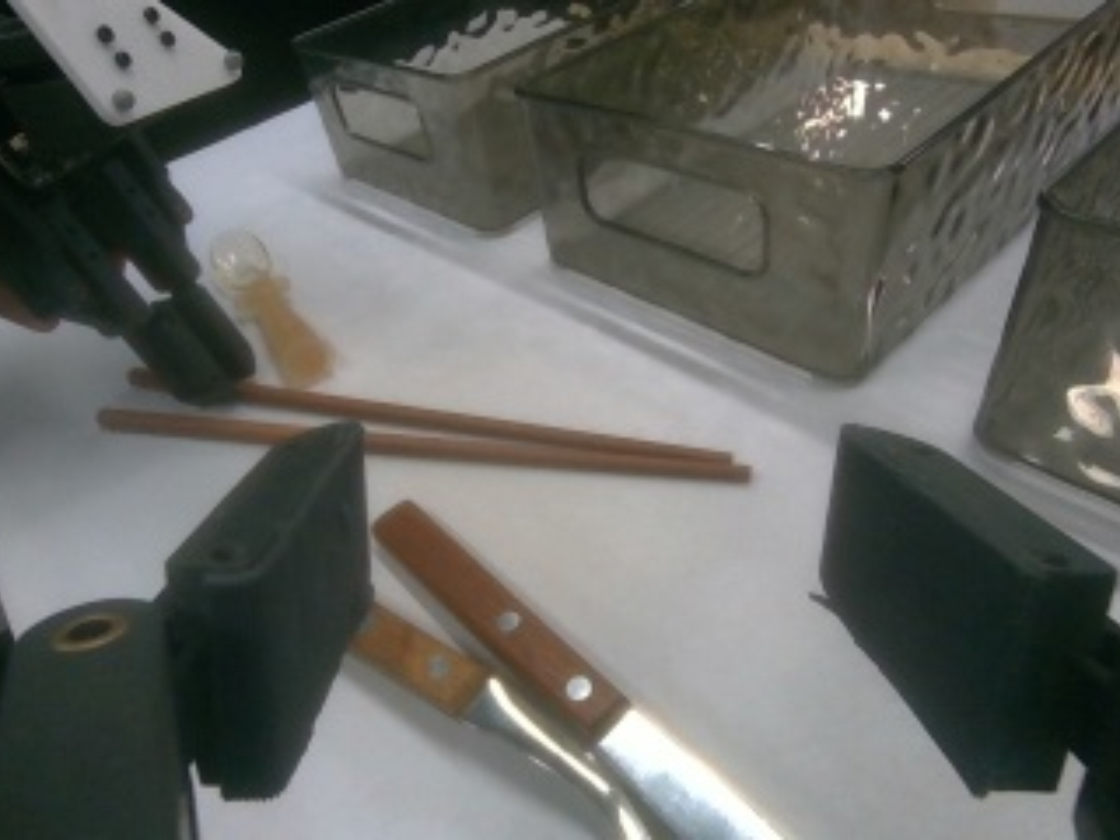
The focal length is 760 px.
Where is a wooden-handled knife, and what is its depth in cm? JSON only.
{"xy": [691, 796], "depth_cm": 15.9}
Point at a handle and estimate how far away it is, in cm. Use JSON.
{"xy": [575, 691], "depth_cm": 17.3}
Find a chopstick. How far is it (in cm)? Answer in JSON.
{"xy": [201, 428], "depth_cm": 29.0}
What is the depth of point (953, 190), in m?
0.23
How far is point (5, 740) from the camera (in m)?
0.05
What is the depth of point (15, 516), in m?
0.28
